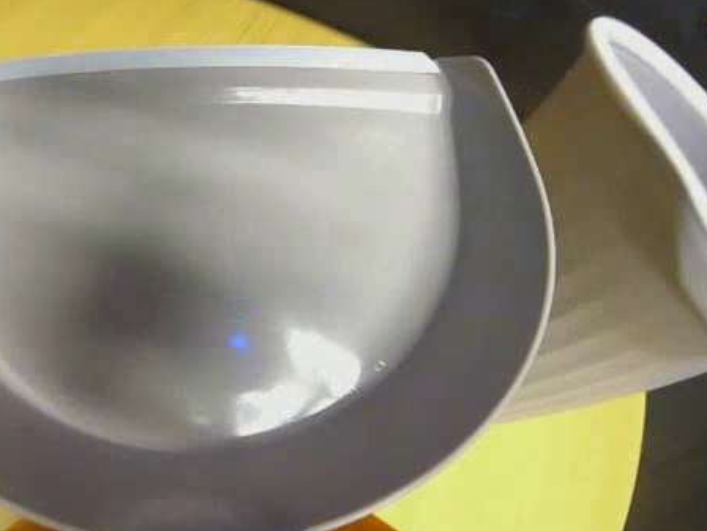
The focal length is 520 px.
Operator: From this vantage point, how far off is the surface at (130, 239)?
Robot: 138 millimeters.
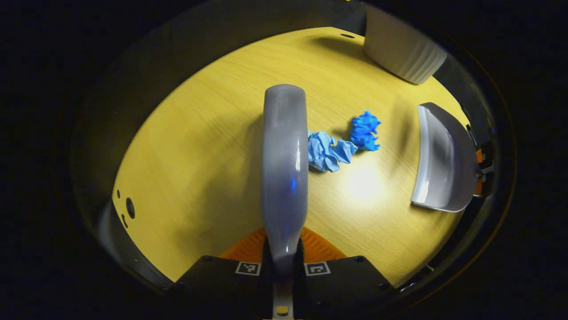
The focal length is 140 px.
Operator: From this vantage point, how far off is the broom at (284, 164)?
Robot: 96 millimeters.
